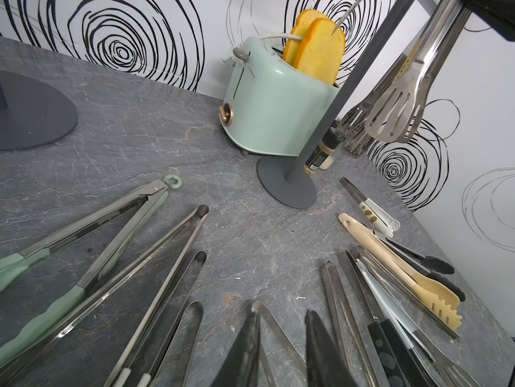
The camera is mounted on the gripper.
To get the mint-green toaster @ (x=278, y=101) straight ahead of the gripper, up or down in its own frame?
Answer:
Up.
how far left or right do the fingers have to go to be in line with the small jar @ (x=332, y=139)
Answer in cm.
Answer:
Right by 10.4 centimeters.
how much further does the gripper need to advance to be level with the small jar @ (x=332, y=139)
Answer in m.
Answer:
About 0.384 meters.
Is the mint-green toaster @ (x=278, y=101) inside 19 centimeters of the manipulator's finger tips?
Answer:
No.
